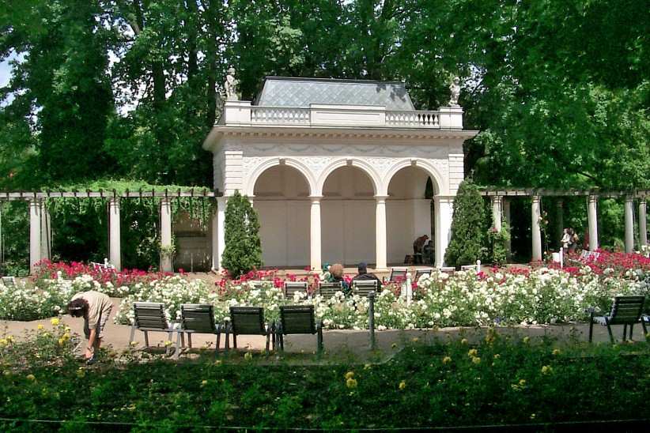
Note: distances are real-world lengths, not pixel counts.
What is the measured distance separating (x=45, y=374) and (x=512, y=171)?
25.9 m

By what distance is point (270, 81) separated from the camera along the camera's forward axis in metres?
26.2

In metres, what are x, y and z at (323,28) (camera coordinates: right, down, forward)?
(-0.06, -9.11, 30.27)

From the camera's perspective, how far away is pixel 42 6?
84.2ft

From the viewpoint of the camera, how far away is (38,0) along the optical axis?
12625mm

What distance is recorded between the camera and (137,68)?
29.8 m

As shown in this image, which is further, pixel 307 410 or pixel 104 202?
pixel 104 202

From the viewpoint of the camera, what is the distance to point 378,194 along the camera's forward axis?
82.4 feet

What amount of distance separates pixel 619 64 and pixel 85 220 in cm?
2367

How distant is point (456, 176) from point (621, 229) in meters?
12.9

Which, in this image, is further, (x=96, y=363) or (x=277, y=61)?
(x=277, y=61)

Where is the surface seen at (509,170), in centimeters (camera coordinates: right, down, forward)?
(897, -225, 3033)

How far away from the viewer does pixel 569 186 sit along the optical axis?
28.8 metres

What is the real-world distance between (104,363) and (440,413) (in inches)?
215

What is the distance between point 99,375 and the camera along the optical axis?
7.94 meters

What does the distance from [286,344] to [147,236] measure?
16727mm

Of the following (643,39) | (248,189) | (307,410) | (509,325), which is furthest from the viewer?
(248,189)

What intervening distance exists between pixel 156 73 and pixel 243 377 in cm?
2548

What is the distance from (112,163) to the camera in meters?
30.6

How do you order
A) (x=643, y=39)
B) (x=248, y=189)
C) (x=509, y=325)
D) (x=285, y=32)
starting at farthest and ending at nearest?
(x=285, y=32)
(x=248, y=189)
(x=509, y=325)
(x=643, y=39)

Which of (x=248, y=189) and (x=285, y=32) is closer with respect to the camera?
(x=248, y=189)

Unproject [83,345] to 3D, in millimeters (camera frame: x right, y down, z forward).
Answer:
(-4476, 2396, 11562)

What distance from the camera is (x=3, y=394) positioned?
6.97 metres
